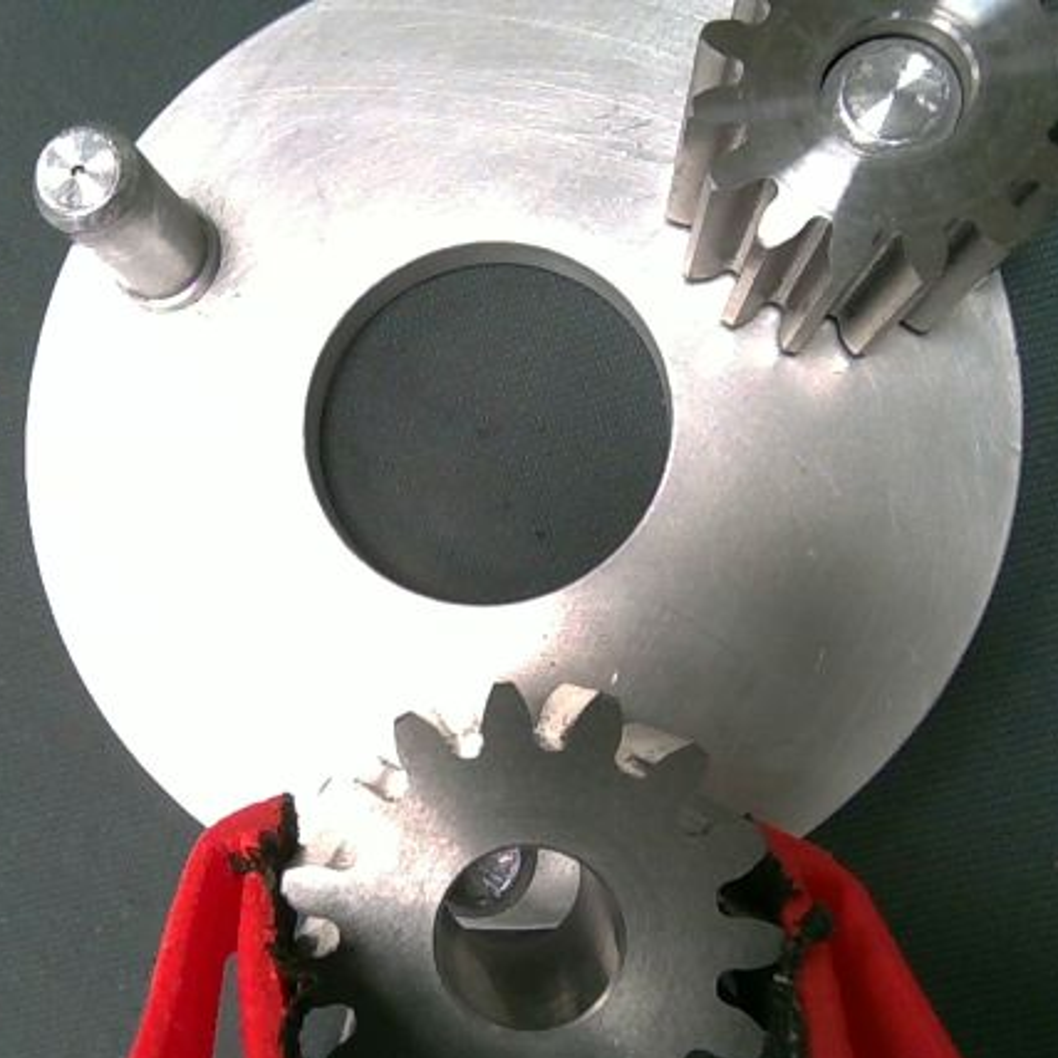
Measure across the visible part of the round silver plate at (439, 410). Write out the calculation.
True size ≈ 12.9 cm
Edges: (33, 404), (1019, 420)
Apparent size = √((1019 − 33)² + (420 − 404)²) = 986 px
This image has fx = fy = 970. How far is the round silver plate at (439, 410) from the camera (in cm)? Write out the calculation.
Distance from the camera = focal length × true size ÷ apparent size = 970 × 12.9 ÷ 986 = 12.7 cm
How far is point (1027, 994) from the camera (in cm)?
12.0
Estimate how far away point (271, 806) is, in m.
0.089
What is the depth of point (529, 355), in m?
0.134
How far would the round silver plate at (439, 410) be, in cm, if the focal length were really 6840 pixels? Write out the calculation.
Distance from the camera = focal length × true size ÷ apparent size = 6840 × 12.9 ÷ 986 = 89.5 cm
